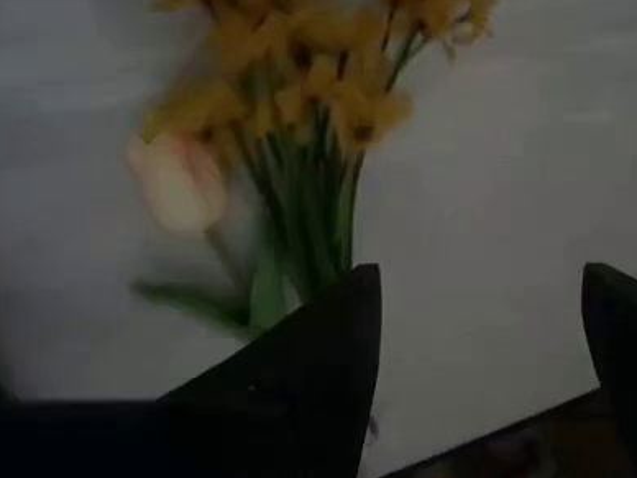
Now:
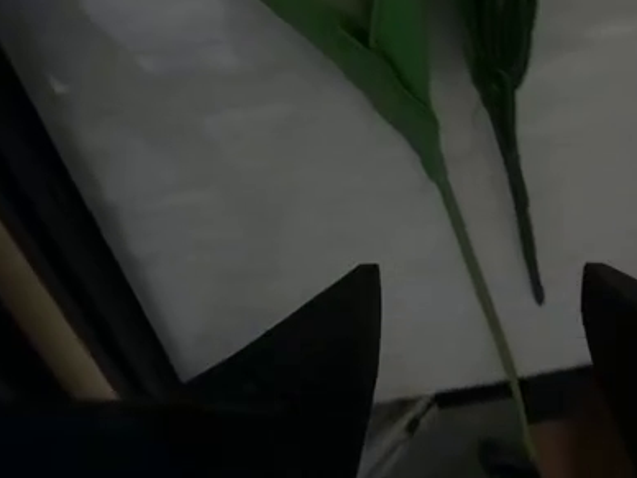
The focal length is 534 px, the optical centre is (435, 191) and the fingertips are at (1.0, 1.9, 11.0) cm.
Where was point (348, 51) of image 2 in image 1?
[234, 328]
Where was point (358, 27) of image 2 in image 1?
[239, 313]
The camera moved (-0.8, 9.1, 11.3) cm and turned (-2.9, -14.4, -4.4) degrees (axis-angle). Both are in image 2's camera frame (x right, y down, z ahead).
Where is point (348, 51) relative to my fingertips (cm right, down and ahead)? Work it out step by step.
Match in image 1: (234, 328)
Lens distortion: small
Corrected for the turn = (234, 328) rotated by (2.9, 14.4, 4.4) degrees = (370, 282)
Parallax in y = 282 - 51 = 231 px
Pixels from centre = 282 - 191 = 91 px
Depth = (focal length * move down - pixels from centre * move ahead) / parallax = (534 * 9.1 - 91 * 11.3) / 231 = (4859.4 - 1028.3) / 231 = 3831.1 / 231 = 16.6 cm
Right of the camera = (x - centre x) * depth / focal length = (348 - 435) * 16.6 / 534 = -2.7 cm
Down from the camera = (y - centre y) * depth / focal length = (51 - 191) * 16.6 / 534 = -4.4 cm
From the fingertips = (right, down, depth) - fingertips = (-2.7, -4.4, 16.6) - (1.0, 1.9, 11.0) = (-3.7, -6.3, 5.6) cm
Between the fingers? no
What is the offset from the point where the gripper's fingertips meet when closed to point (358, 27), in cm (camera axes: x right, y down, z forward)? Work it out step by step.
Match in image 1: (239, 313)
Lens distortion: small
Corrected for the turn = (239, 313) rotated by (2.9, 14.4, 4.4) degrees = (375, 269)
Parallax in y = 269 - 27 = 242 px
Pixels from centre = 269 - 191 = 78 px
Depth = (focal length * move down - pixels from centre * move ahead) / parallax = (534 * 9.1 - 78 * 11.3) / 242 = (4859.4 - 881.4) / 242 = 3978 / 242 = 16.4 cm
Right of the camera = (x - centre x) * depth / focal length = (358 - 435) * 16.4 / 534 = -2.4 cm
Down from the camera = (y - centre y) * depth / focal length = (27 - 191) * 16.4 / 534 = -5.0 cm
From the fingertips = (right, down, depth) - fingertips = (-2.4, -5.0, 16.4) - (1.0, 1.9, 11.0) = (-3.4, -6.9, 5.4) cm
Between the fingers? no
